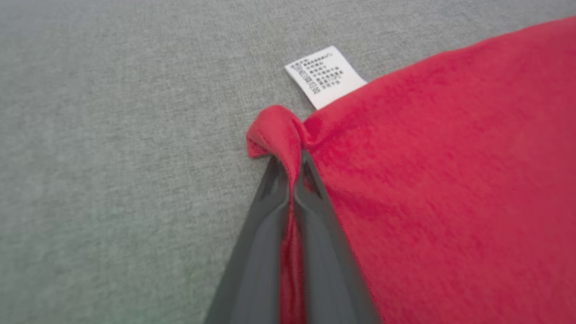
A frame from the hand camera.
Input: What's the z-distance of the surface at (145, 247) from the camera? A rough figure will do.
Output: 9 cm
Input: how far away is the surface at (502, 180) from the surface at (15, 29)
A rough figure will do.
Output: 25 cm
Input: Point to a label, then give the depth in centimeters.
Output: (326, 76), 12 cm
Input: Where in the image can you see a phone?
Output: No phone in view, so I can't say.
